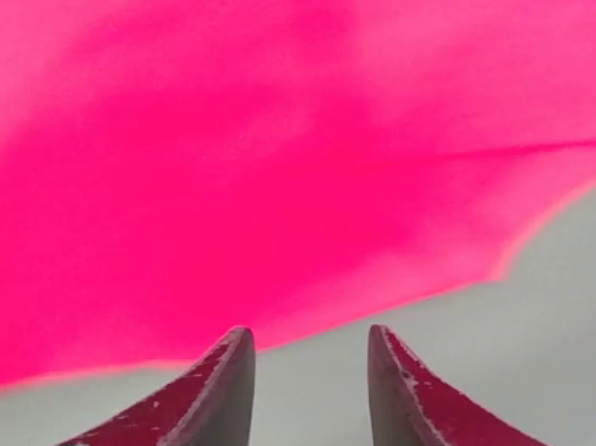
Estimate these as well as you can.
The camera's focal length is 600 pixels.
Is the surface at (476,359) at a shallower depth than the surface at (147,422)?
no

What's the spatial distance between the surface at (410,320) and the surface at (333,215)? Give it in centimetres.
6.4

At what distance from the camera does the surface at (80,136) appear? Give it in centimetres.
23.8

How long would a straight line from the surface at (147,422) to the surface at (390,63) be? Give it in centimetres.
21.1

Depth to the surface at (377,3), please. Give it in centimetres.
26.0

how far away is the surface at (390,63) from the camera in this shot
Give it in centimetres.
26.4

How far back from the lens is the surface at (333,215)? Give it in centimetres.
26.5

